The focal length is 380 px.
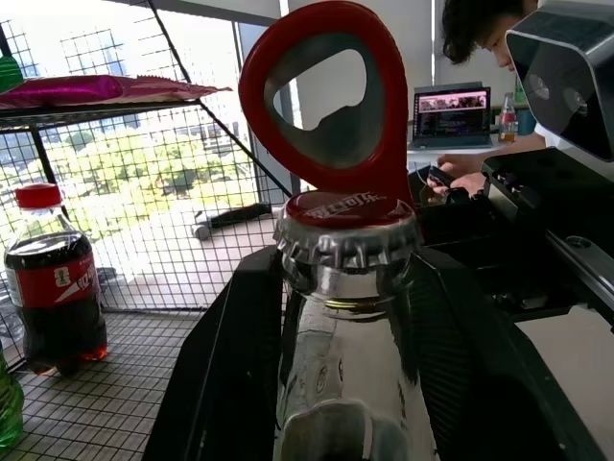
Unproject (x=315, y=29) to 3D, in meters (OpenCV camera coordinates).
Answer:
(0.001, -0.039, 0.073)

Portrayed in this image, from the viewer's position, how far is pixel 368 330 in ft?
0.253

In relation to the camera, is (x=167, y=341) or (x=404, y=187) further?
(x=167, y=341)

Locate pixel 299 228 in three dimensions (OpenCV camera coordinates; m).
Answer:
(-0.002, -0.001, 0.077)

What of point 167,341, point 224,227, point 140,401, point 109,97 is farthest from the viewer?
point 224,227

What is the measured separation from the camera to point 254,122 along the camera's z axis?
0.081 meters

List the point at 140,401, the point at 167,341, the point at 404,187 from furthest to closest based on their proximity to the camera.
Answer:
1. the point at 167,341
2. the point at 140,401
3. the point at 404,187

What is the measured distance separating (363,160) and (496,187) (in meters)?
0.077

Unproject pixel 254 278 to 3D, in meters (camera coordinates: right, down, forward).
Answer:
(-0.011, 0.010, 0.079)

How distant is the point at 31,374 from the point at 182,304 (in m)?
0.139

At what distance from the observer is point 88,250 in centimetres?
31.2

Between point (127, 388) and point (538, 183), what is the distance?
309 millimetres

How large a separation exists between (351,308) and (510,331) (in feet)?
0.094

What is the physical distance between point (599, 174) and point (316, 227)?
0.113m

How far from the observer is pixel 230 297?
0.243ft

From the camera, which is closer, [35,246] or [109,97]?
[109,97]

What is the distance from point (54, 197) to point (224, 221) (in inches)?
14.82

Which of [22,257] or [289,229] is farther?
[22,257]

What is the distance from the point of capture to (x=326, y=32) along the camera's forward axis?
0.238 feet

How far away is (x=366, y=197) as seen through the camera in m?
0.082

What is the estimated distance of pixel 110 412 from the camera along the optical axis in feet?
0.888

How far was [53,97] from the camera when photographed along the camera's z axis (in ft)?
0.548

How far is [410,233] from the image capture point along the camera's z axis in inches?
3.00
